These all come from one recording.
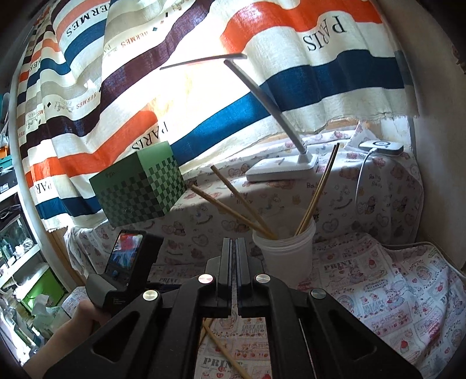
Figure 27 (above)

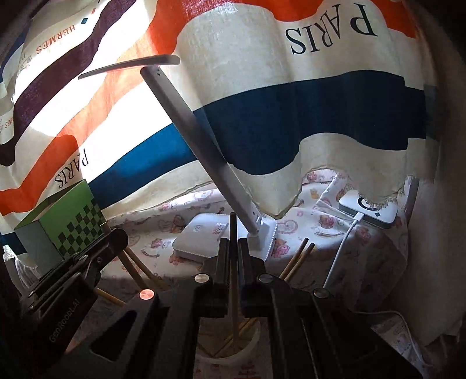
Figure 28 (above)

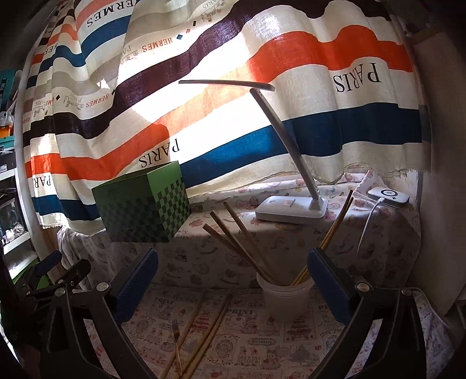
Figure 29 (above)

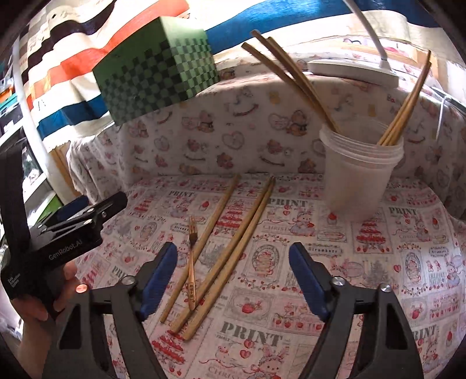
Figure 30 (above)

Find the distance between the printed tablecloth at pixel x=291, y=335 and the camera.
10.9 centimetres
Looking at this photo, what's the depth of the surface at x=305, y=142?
22.5 centimetres
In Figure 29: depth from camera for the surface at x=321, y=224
27.5 centimetres
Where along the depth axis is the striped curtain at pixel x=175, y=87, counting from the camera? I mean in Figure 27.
36.1 centimetres
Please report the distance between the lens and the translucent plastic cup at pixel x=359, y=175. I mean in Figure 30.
13.6 centimetres
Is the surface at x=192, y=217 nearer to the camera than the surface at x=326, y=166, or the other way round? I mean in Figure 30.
the surface at x=326, y=166
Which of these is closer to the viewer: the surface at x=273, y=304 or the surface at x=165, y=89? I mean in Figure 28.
the surface at x=273, y=304
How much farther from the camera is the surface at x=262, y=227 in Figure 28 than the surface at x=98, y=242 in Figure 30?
10.6 centimetres
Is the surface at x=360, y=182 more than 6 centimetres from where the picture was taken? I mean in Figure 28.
yes
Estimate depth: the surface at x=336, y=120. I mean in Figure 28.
15.6 centimetres
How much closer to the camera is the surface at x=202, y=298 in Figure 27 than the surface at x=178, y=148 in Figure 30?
22.2 centimetres
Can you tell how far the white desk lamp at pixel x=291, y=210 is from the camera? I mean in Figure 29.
29.6 centimetres
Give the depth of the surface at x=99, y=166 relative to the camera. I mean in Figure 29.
35.7 centimetres
